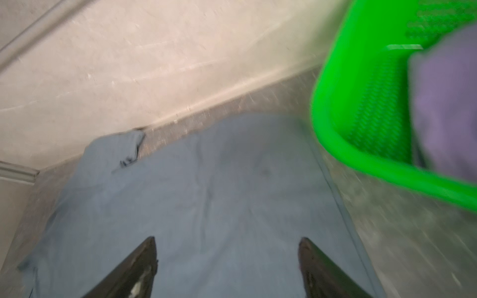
### Compute the distance from the fingertips to the green plastic basket located at 360,112. Give it in cm. Just the number.
25.5

### Approach-axis distance from fingertips to the cloth located at 229,195, please. Give it in cm. Just the number.
14.6

### Is the pointing axis of your fingers within 5 centimetres of the cloth located at 229,195?
no

